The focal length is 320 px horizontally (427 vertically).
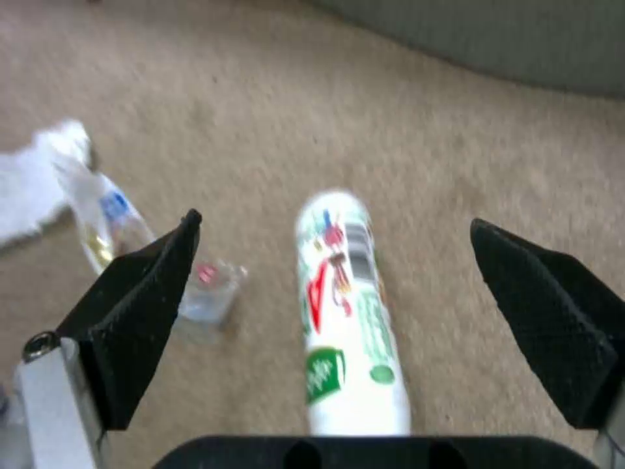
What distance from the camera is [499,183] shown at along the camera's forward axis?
273 mm

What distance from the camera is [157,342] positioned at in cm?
8.8

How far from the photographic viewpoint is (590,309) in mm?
73

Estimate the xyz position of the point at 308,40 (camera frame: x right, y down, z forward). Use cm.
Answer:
(-0.7, -16.2, 34.1)

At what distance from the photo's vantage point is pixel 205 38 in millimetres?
327

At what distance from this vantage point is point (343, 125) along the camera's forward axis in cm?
28.8

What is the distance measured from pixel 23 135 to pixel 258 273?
0.218m

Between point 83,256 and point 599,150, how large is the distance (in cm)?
44.5

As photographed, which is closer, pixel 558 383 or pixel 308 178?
pixel 558 383

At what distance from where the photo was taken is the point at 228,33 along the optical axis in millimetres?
334

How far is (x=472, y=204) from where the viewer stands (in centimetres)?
26.1

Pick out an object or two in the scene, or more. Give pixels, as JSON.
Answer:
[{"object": "white tube-shaped packet", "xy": [349, 319]}, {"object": "small clear wrapper", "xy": [208, 296]}]

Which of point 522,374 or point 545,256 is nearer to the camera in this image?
point 545,256

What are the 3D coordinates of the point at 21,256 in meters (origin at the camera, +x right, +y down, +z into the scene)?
(-0.193, 0.009, 0.203)

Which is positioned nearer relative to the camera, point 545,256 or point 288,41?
point 545,256

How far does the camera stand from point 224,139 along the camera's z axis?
0.878 ft

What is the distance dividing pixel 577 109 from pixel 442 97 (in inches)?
5.75

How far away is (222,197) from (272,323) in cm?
8.8
